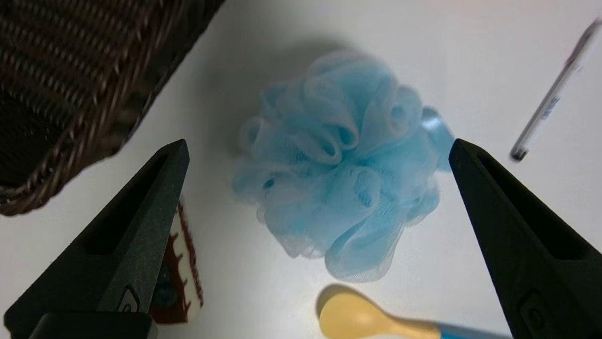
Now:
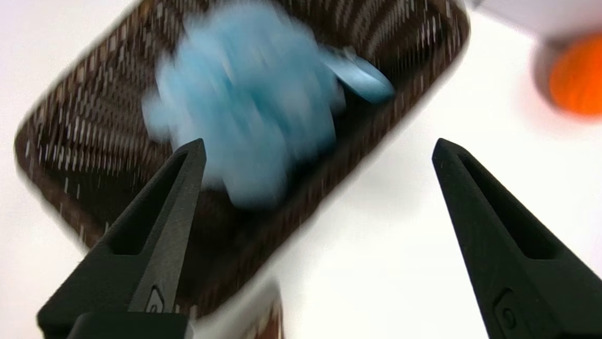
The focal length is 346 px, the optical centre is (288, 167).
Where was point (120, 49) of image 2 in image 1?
out of view
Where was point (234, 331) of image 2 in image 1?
hidden
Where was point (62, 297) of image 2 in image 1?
on the gripper
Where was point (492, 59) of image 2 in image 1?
out of view
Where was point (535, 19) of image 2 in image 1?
out of view
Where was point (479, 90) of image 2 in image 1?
out of view
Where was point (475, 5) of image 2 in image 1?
out of view
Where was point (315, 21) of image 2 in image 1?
out of view
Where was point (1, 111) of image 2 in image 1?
out of view
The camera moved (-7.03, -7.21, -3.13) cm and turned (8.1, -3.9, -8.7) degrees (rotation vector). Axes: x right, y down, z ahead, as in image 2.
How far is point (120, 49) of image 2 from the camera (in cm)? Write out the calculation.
In image 1: out of view, so can't triangulate
Depth by eye ≈ 28.8 cm
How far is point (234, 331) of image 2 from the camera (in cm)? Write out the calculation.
In image 1: hidden, so can't triangulate
Depth by eye ≈ 32.0 cm
